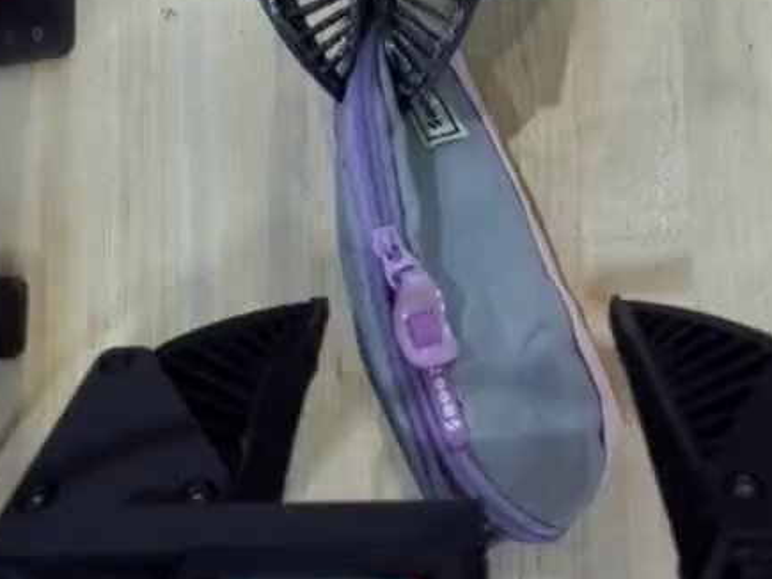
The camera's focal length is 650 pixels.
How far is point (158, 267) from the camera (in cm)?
35.5
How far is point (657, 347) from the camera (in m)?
0.156
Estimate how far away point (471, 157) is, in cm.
25.9
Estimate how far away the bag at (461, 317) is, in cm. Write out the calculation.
Physical size ~ 17.2 cm
Edge pixels: (351, 74), (560, 535)
Apparent size = sqrt((560 - 351)**2 + (535 - 74)**2) = 506 px
Distance from the camera = focal length * physical size / apparent size = 650 * 17.2 / 506 = 22.1 cm
